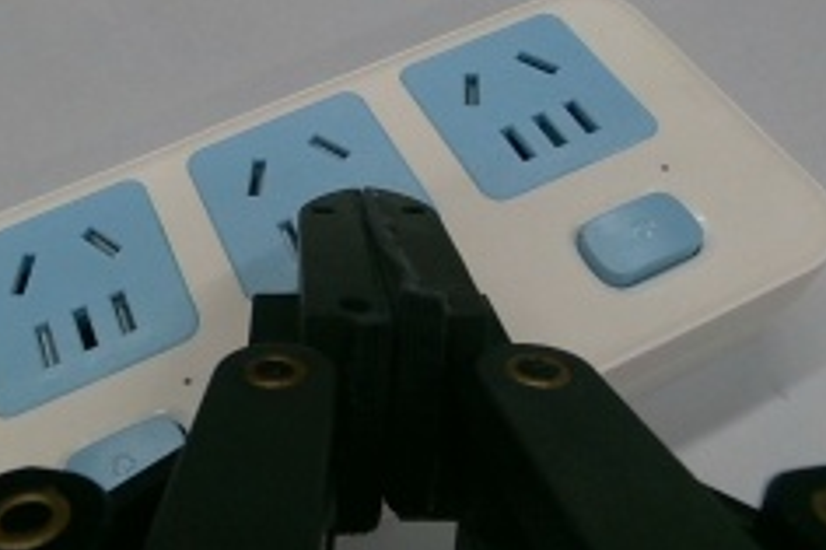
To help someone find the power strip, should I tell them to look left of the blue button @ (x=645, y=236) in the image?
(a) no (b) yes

b

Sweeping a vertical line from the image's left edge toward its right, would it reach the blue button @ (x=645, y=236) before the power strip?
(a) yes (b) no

b

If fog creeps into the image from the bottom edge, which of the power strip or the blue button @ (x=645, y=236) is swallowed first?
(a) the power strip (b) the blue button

a

